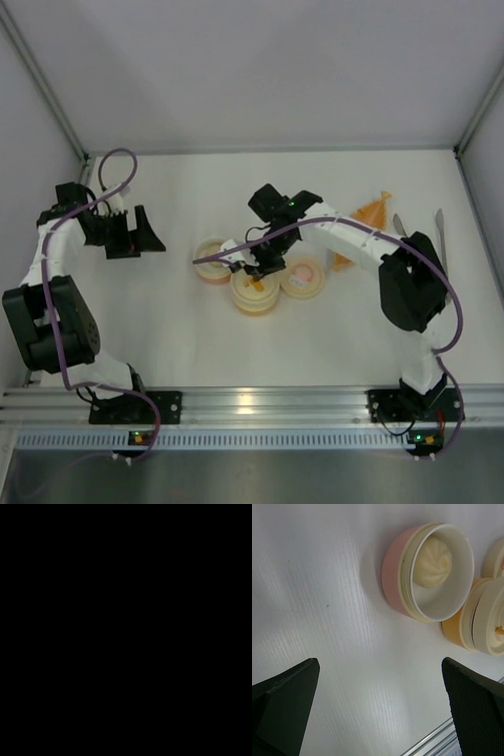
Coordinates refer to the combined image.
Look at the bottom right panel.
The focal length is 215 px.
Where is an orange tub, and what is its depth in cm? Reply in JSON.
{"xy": [456, 629], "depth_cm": 31.7}
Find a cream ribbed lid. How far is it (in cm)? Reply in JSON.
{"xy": [497, 613], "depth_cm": 29.3}
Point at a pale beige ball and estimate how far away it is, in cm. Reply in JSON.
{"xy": [431, 556], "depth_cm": 23.9}
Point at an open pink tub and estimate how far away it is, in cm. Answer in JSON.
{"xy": [390, 569], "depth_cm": 23.9}
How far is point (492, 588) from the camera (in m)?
0.293
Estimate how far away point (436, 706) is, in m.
0.403
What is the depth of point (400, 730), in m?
0.365
